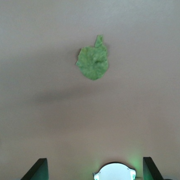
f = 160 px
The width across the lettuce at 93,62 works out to 10.8 cm.
